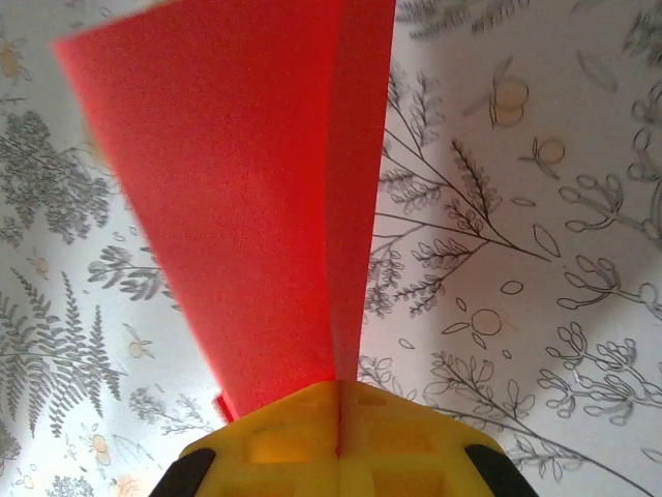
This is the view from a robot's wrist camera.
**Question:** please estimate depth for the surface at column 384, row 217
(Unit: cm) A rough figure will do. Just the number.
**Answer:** 14

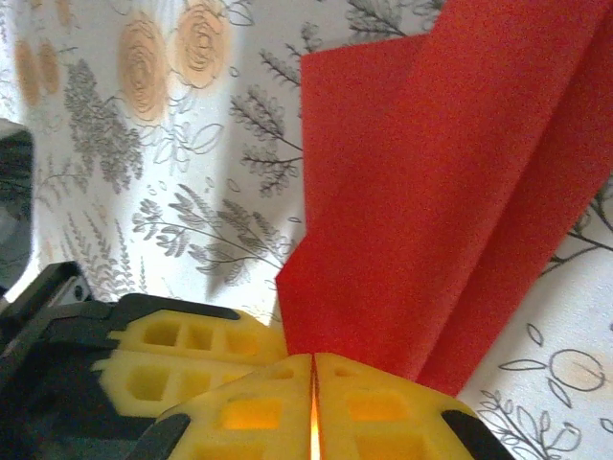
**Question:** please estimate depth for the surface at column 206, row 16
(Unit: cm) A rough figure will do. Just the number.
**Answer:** 12

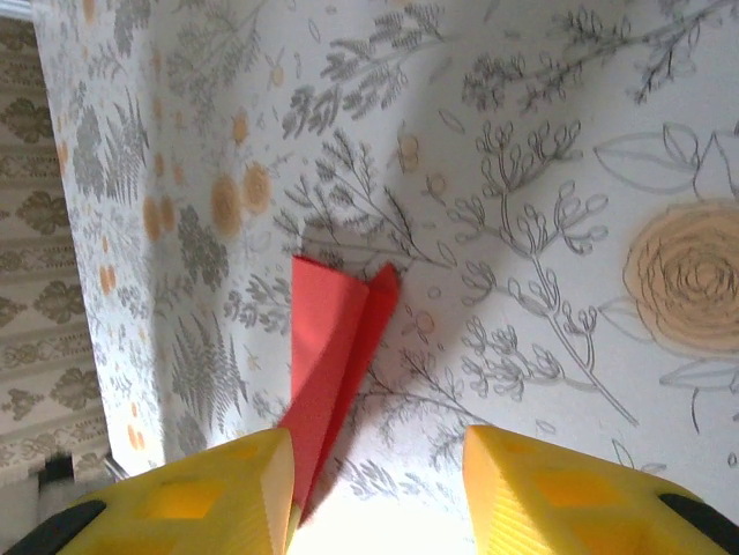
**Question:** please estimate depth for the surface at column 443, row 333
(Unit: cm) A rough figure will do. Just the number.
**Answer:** 18

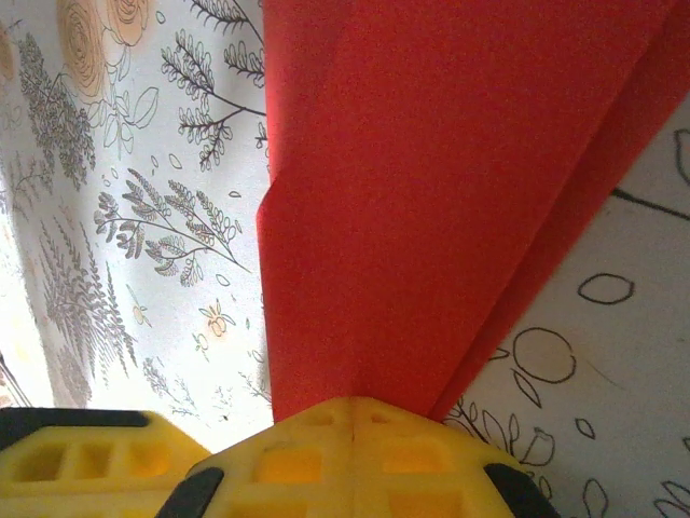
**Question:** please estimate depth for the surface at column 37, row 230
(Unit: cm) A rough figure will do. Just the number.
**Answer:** 26

